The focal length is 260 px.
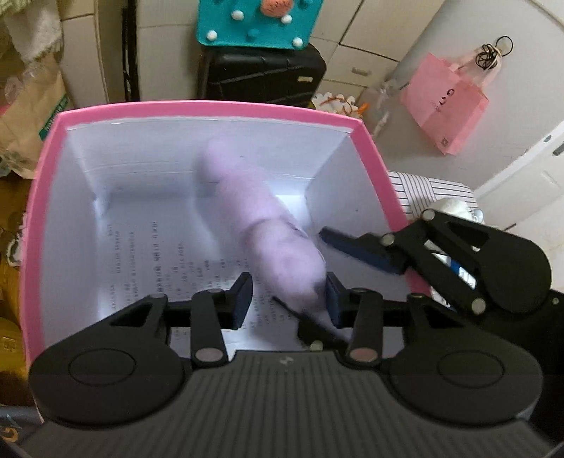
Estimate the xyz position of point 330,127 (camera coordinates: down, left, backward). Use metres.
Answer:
(-0.064, -0.032, -0.178)

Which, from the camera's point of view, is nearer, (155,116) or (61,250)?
(61,250)

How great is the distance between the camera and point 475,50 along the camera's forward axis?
57.2 centimetres

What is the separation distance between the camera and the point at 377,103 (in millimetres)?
1031

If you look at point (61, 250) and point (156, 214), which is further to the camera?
point (156, 214)

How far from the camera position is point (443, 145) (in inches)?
29.72

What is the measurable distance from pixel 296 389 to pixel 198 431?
0.02m

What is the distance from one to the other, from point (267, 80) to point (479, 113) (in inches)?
26.63

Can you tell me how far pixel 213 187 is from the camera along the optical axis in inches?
8.31

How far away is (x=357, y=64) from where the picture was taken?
0.93 meters

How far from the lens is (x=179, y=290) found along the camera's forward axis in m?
0.19

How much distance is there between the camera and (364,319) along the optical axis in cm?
7.9

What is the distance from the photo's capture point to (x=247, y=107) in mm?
149

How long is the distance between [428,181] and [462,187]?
117 mm

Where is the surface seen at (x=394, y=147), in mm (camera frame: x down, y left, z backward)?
(-316, -495, -1089)

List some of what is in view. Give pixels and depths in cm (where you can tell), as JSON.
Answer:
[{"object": "long lilac soft toy", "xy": [261, 218]}, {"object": "pink box", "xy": [53, 197]}, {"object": "printed sheet", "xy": [169, 261], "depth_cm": 19.4}]

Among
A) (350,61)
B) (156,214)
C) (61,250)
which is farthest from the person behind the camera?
(350,61)

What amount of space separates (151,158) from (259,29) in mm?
561
